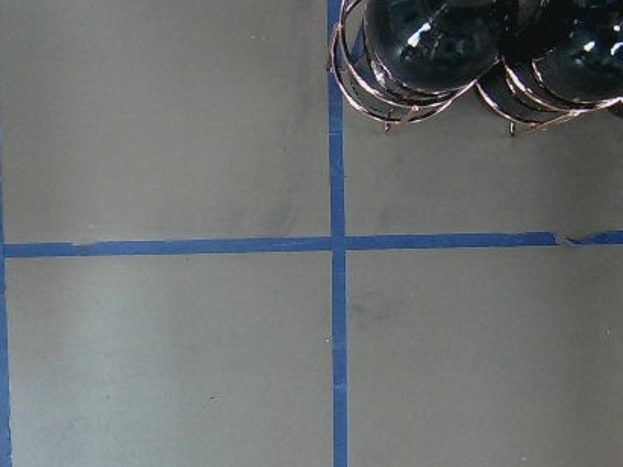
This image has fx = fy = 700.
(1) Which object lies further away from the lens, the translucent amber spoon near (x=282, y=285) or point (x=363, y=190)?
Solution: Not visible
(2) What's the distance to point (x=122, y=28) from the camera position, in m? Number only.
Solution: 0.496
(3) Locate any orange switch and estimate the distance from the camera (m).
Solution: Not in frame
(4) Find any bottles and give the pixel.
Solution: (x=440, y=23)
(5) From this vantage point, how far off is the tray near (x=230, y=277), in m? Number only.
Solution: No tray in view
